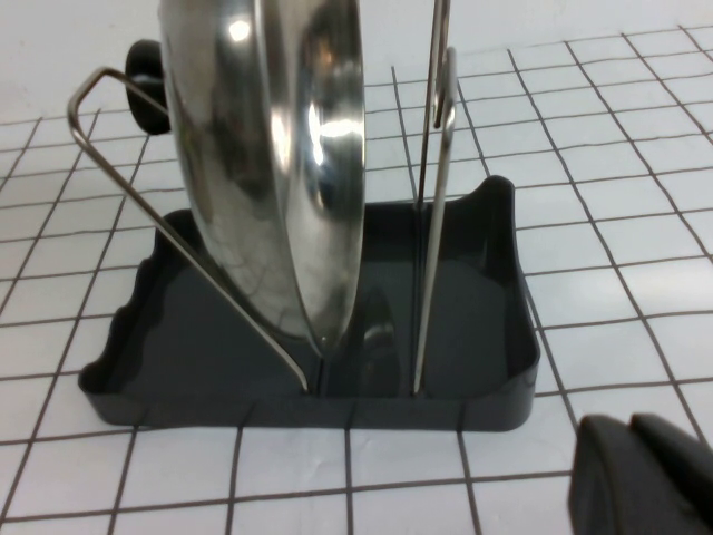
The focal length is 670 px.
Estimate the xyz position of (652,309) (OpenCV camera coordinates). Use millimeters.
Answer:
(154, 14, 352)

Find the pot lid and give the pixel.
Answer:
(280,146)

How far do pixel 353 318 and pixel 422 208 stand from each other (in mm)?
84

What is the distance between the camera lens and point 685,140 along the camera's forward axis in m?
0.461

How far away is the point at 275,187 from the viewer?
194 mm

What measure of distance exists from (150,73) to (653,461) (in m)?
0.226

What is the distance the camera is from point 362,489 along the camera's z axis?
0.287 meters

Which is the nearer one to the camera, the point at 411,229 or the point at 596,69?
the point at 411,229

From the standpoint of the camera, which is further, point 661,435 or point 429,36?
point 429,36

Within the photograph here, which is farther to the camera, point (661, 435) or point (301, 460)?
point (301, 460)

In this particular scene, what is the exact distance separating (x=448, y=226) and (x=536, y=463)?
0.153m

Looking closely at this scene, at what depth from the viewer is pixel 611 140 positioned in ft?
1.530

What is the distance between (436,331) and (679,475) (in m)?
0.252

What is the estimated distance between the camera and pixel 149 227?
42.9 centimetres

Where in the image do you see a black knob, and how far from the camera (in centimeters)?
(146, 73), 25.8 centimeters

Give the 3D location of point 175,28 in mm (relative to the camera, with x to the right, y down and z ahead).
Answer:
(-48, -68, 181)

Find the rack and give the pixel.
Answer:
(490,369)

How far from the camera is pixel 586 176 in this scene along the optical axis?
43.9 centimetres

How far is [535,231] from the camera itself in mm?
404

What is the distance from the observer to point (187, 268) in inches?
15.65
